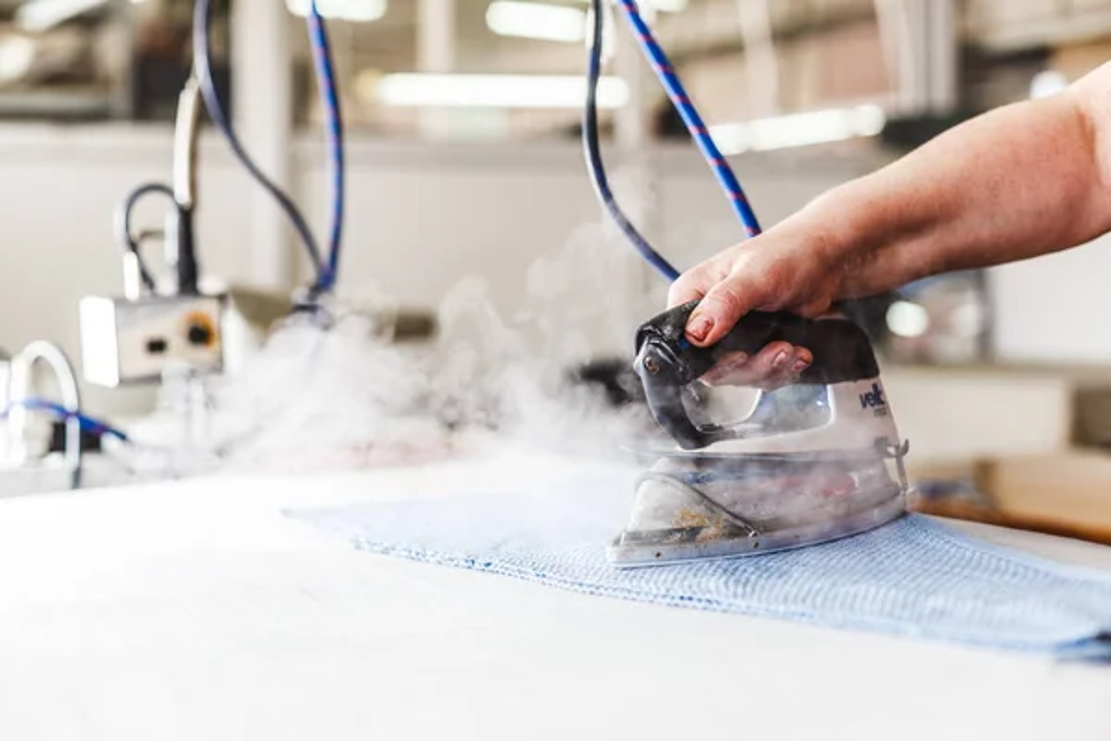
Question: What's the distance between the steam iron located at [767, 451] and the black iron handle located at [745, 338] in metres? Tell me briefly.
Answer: About 0.11m.

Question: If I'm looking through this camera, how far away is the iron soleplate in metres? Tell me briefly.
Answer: Approximately 1.30m.

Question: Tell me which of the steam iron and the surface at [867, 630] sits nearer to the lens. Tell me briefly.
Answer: The surface at [867, 630], by the look of it.

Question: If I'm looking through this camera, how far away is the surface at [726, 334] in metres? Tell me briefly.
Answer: 1.32m.

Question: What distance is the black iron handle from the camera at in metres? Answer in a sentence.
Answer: I'd estimate 1.33m.

